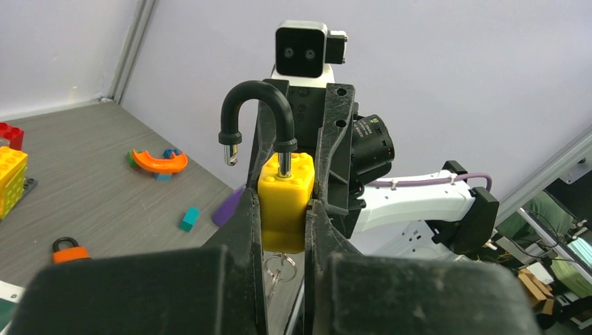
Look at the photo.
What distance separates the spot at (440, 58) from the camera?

66.2 centimetres

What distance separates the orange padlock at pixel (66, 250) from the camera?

46.8 centimetres

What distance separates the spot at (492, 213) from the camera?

43.1 centimetres

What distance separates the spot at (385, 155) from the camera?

31.5 centimetres

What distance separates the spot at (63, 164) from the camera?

60.3 centimetres

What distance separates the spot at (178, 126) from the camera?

88.0 centimetres

